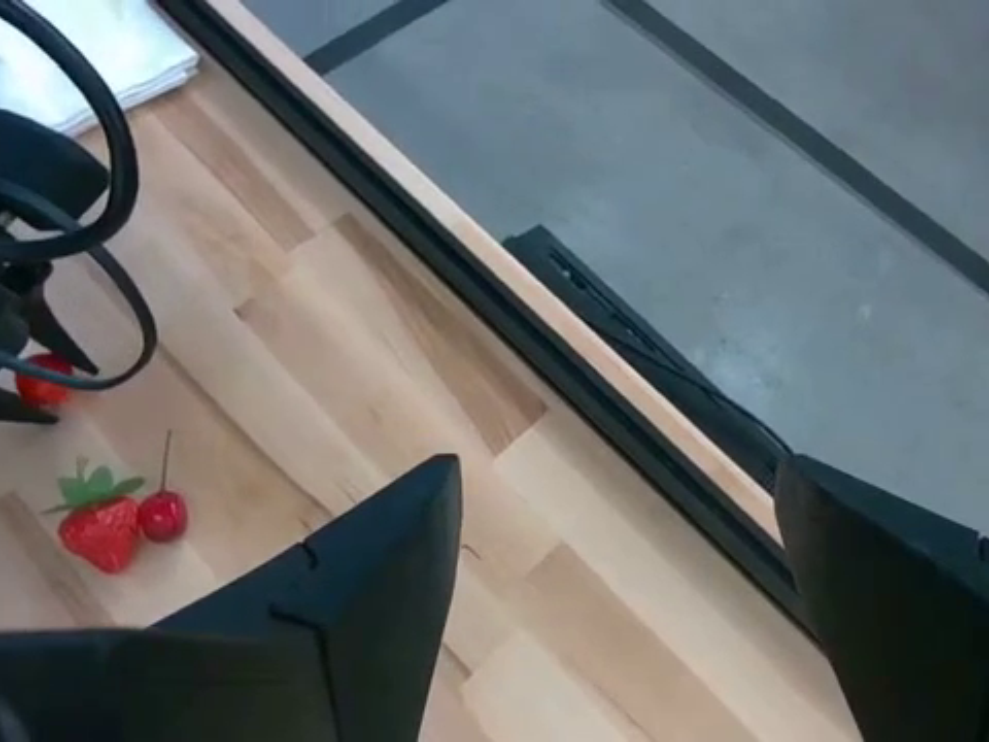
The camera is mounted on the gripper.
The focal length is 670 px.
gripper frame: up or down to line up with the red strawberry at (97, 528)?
down
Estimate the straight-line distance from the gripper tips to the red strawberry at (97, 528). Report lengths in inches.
11.7
